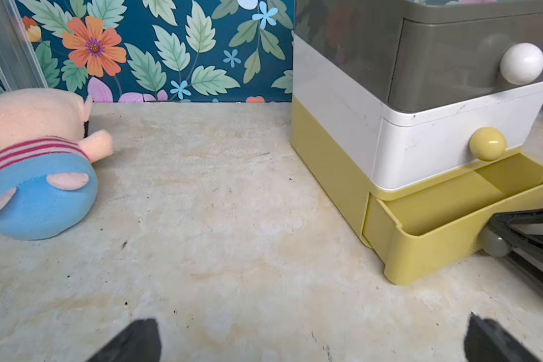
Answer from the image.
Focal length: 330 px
In the gripper's own frame, where vertically is the white knob at column 522, row 62 compared with the gripper's line of pointing? Answer: Approximately 0.032 m up.
Before grasping the yellow knob at column 486, row 143, does the gripper need to go left? Answer yes or no. Answer: No
For the next grasp on the yellow drawer at column 437, row 237, shift left or shift right? Answer: Right!
How far forward along the gripper's pointing direction does the yellow knob at column 486, row 143 sit relative to the gripper's fingertips? Answer: About 0.190 m along the axis.
Should the end effector go left or right so it's aligned with the white knob at column 522, row 62? Answer: I'd say right.
Measured only along the gripper's pointing direction, how far away from the fingertips is the white knob at column 522, row 62? Answer: About 0.179 m.
What distance along the pointing axis separates the jaws from the yellow drawer at column 437, row 237? Answer: Around 0.150 m to go.
